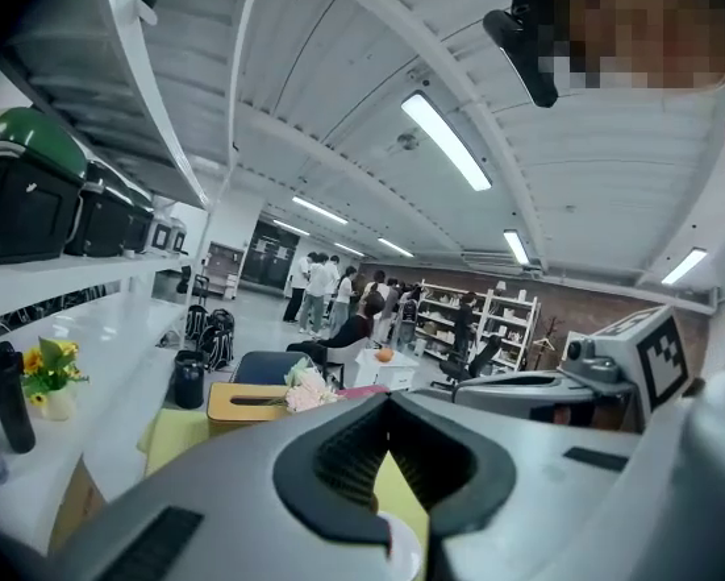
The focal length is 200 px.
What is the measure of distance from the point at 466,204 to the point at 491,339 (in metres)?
2.100

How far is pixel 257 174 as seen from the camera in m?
3.713

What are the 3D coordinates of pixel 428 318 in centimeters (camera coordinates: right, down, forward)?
(170.4, 72.0, 494.3)

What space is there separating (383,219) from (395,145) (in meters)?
2.280

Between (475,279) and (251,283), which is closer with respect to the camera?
(475,279)

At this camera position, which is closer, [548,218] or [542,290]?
[548,218]

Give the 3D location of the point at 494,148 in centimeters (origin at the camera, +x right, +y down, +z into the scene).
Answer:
(112.1, -126.9, 131.2)

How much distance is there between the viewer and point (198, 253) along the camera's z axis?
1.424 m

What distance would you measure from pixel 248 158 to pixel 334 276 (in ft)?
9.300

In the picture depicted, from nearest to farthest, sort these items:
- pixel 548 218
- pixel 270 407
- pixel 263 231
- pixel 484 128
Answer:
pixel 270 407 < pixel 484 128 < pixel 548 218 < pixel 263 231

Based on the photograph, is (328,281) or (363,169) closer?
(363,169)

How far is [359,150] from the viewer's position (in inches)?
90.98

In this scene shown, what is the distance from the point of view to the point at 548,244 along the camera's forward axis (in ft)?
8.522

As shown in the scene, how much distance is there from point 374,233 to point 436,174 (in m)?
2.852

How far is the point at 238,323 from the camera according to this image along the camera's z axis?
318.6 cm

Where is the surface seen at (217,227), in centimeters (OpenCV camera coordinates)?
(-355.1, -154.5, 425.4)

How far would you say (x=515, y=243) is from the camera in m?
2.430

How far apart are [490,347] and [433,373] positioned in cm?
129.0

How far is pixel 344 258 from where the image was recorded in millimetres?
5414

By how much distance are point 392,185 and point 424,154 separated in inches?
35.94

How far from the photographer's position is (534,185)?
164.1 cm

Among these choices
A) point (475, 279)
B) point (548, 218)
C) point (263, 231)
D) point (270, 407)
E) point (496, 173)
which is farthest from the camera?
point (263, 231)

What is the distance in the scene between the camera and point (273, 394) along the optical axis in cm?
41.2
